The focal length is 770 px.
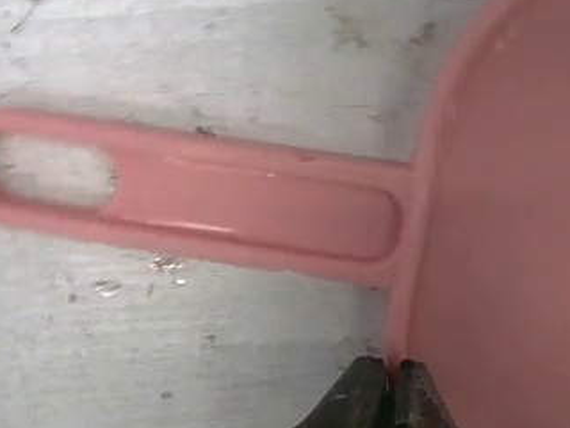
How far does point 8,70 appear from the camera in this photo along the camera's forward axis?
0.15 meters

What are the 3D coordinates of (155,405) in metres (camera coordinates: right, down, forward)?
(-0.026, 0.039, 0.161)

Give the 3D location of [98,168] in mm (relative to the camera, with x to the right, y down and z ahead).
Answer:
(-33, -8, 151)

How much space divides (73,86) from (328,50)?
0.05 meters

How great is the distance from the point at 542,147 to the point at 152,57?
0.07 meters

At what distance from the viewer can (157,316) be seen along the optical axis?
0.16 m

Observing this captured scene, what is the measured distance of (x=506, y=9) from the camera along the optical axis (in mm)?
135

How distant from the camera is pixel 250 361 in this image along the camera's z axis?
0.516 ft

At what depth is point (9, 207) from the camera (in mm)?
153

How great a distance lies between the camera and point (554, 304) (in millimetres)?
144

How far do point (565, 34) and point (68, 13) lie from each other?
87 millimetres

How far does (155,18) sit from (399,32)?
43 mm

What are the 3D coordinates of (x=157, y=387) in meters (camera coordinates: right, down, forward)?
(-0.025, 0.035, 0.160)

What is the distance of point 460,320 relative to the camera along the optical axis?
0.480 ft

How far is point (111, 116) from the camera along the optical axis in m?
0.15

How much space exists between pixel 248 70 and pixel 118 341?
5.9 centimetres

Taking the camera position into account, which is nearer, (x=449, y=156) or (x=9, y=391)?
(x=449, y=156)

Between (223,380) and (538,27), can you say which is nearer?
(538,27)

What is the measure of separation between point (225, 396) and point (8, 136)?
6.3cm

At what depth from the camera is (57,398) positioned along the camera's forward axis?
0.533 ft

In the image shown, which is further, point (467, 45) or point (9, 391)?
point (9, 391)
